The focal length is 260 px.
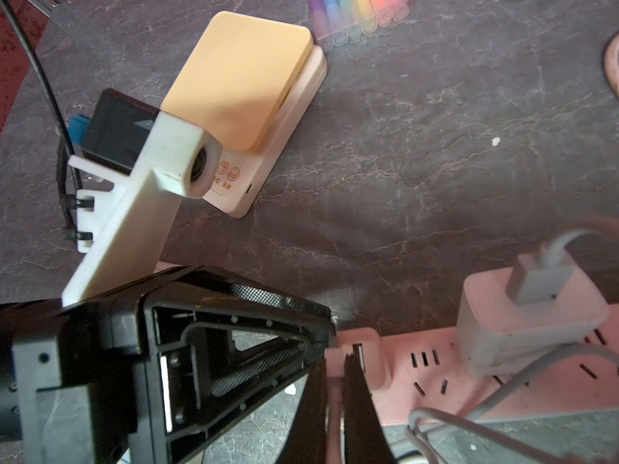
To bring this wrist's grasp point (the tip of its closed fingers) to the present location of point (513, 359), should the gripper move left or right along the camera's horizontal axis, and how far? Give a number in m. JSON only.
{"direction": "right", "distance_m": 0.093}

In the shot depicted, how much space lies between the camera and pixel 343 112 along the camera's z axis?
0.802 feet

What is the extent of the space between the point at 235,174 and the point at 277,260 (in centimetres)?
8.4

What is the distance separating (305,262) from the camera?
0.731 ft

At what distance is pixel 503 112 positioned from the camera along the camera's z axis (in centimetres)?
19.7

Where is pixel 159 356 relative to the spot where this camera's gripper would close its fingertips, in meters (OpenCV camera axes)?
(-0.064, -0.005, 0.009)

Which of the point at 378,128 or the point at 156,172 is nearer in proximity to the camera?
the point at 156,172

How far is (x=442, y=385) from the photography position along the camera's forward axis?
145mm

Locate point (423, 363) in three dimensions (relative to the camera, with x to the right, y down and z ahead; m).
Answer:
(0.068, 0.072, 0.151)

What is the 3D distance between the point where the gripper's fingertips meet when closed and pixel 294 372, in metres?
0.036

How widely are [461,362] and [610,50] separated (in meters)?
0.245

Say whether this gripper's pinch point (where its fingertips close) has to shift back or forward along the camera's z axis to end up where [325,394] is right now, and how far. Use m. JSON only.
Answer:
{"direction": "back", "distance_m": 0.017}

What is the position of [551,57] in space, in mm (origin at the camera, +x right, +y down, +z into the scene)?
(196, -132, 194)

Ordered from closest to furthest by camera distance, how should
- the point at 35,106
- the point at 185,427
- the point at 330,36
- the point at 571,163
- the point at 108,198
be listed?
the point at 185,427 → the point at 108,198 → the point at 571,163 → the point at 330,36 → the point at 35,106

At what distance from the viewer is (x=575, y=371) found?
0.422 feet

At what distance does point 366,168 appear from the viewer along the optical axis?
22.4 cm

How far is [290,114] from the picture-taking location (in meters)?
0.241

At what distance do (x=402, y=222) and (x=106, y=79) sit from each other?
0.436 metres

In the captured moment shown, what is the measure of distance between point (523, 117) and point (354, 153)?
0.135 meters

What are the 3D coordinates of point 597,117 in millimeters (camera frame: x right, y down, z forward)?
(213, -79, 175)

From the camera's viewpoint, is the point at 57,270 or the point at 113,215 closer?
the point at 113,215

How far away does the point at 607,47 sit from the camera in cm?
18.2

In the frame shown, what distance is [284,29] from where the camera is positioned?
0.243 m

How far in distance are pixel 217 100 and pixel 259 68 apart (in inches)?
1.89

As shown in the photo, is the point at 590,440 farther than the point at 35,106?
No

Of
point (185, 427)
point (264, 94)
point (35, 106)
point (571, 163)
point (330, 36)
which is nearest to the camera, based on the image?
point (185, 427)

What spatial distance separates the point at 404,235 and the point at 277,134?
0.140 meters
